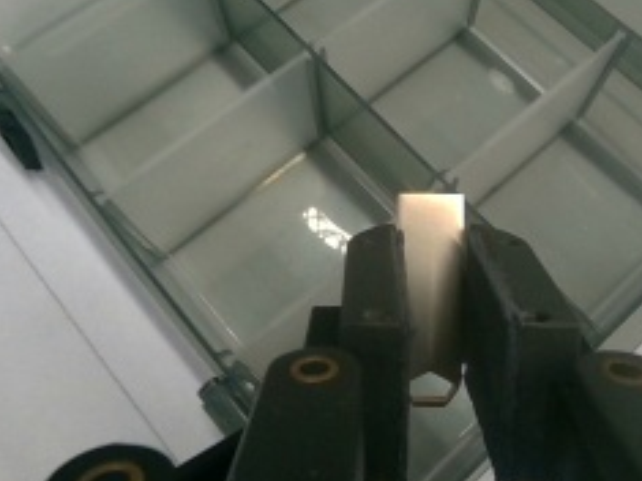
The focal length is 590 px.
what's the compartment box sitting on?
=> a white surface
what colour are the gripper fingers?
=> black or dark grey
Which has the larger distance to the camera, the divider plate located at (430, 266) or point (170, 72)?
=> point (170, 72)
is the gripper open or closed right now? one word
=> closed
